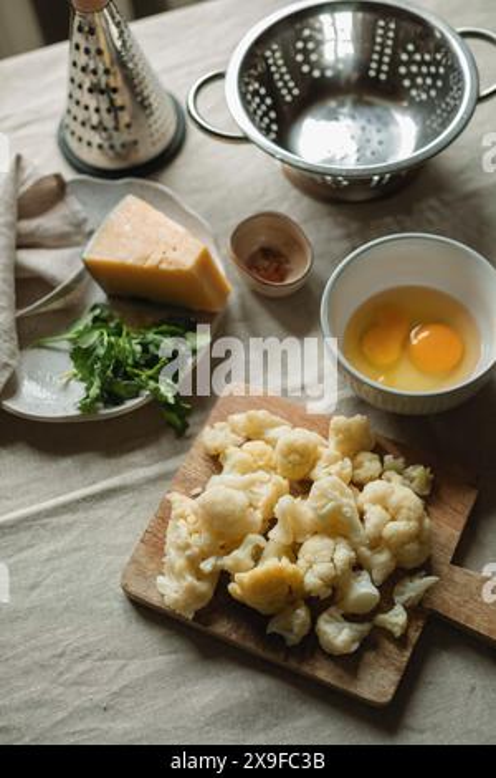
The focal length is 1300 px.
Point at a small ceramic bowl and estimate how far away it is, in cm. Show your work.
Position in the image: (276, 244)
Edges: (245, 219), (301, 285)
Size in the image = √((301 − 245)² + (285 − 219)²) = 87 px
Actual size ≈ 7.1 cm
Distance = focal length × actual size ÷ size in the image = 1300 × 7.1 ÷ 87 = 106.1 cm
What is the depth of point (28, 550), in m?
0.987
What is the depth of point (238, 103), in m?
1.052
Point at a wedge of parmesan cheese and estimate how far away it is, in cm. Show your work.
Position in the image: (154, 260)
Edges: (96, 232), (227, 295)
Size in the image = √((227 − 96)² + (295 − 232)²) = 145 px
Actual size ≈ 11.6 cm
Distance = focal length × actual size ÷ size in the image = 1300 × 11.6 ÷ 145 = 104.0 cm
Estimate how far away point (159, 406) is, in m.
1.029
